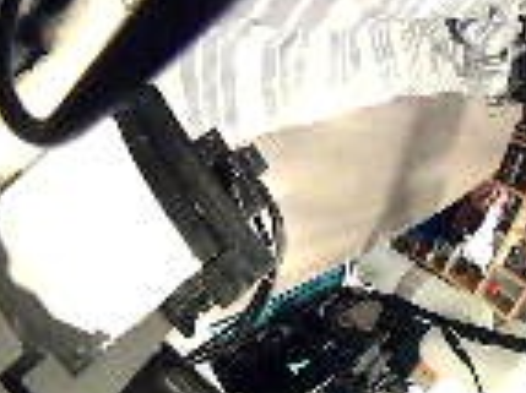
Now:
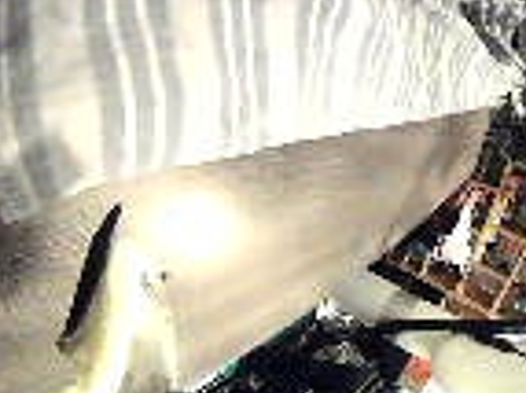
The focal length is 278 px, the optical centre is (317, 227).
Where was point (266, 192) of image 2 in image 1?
[321, 163]
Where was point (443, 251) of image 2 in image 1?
[465, 250]
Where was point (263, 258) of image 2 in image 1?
[312, 211]
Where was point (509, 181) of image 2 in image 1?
out of view
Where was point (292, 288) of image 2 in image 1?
[329, 240]
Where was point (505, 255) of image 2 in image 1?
out of view
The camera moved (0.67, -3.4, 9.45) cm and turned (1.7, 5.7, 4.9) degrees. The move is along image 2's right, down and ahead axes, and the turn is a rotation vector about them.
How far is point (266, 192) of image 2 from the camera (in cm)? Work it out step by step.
In image 1: (321, 163)
Lens distortion: small
With the camera's turn undone = (321, 163) rotated by (-1.7, -5.7, -4.9) degrees = (288, 172)
Parallax in x = 288 - 266 = 22 px
Pixels from centre = 288 - 317 = -29 px
Depth = (focal length * move right - pixels from centre * move ahead) / parallax = (278 * 0.67 - (-29) * 9.45) / 22 = (186.26 - (-274.05)) / 22 = 460.31 / 22 = 20.9 cm
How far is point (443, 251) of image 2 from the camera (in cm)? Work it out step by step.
In image 1: (465, 250)
Lens distortion: too large to triangulate
Depth ≈ 165.7 cm
